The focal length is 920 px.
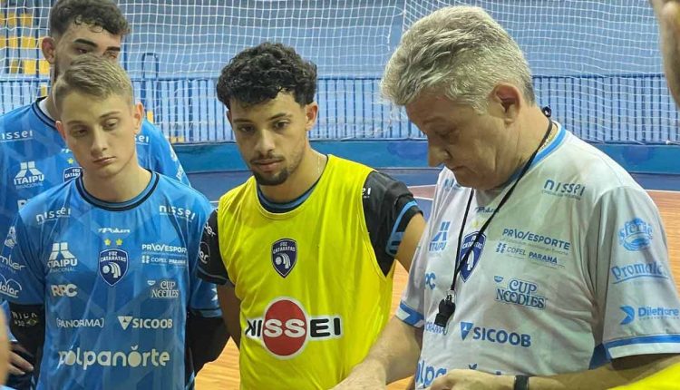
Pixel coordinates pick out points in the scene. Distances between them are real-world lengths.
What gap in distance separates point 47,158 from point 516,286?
2.03 meters

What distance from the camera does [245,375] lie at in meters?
2.61

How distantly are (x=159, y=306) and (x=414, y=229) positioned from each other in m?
0.83

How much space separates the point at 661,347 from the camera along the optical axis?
1617 mm

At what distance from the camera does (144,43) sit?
13727 mm

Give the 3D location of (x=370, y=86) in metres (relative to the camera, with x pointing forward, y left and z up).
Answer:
(15.55, -0.51, 1.83)

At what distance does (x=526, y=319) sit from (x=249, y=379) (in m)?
1.07

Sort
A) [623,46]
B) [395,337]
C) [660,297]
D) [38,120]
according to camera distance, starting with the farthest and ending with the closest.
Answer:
1. [623,46]
2. [38,120]
3. [395,337]
4. [660,297]

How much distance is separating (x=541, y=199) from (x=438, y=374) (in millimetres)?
412

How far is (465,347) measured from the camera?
1.82m

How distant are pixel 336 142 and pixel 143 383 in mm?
11331

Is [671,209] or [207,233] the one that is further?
[671,209]

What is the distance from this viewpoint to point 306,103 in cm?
274

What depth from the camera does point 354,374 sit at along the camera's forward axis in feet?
6.69

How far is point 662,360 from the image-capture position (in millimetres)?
1617

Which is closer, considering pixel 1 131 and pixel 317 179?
pixel 317 179

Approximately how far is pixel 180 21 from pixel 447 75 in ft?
44.4

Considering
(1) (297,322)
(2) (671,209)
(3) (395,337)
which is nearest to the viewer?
(3) (395,337)

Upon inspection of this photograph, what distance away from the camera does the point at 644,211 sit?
165 cm

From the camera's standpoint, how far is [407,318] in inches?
83.7

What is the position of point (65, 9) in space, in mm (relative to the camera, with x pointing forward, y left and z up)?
(3355, 1002, 677)

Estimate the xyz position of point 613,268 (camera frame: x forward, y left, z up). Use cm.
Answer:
(165, -49, -13)

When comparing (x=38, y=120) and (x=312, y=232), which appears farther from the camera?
(x=38, y=120)
